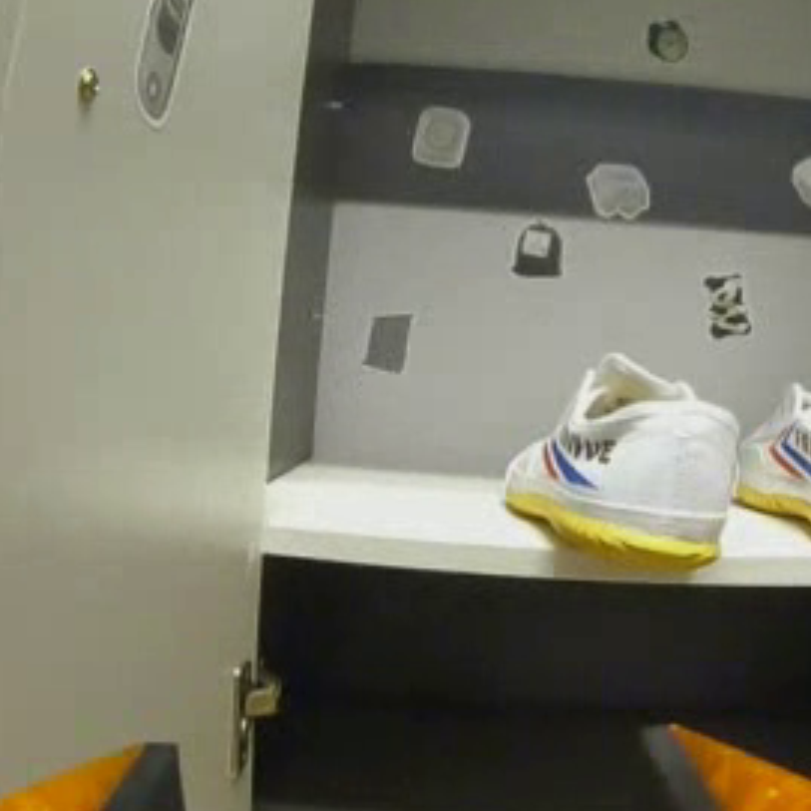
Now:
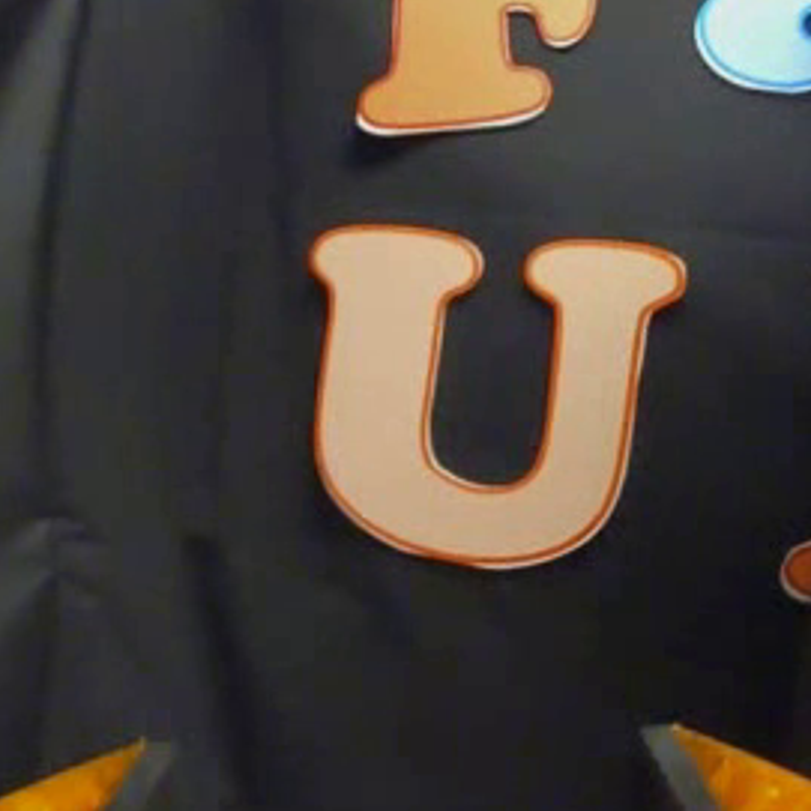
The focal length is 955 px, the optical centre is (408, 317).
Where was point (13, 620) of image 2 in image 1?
out of view
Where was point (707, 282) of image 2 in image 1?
hidden
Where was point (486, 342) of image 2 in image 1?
hidden
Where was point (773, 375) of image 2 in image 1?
hidden
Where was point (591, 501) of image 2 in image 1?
hidden
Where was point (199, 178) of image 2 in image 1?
out of view
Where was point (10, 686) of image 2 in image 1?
out of view
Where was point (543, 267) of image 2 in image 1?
hidden
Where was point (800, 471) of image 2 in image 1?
hidden
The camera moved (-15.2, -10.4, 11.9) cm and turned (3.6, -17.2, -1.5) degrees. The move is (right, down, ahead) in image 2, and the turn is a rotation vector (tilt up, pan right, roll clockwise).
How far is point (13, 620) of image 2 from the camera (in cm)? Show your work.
In image 1: out of view, so can't triangulate
Depth by eye ≈ 73.7 cm
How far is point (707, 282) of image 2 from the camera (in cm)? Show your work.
In image 1: hidden, so can't triangulate
Depth by eye ≈ 74.7 cm
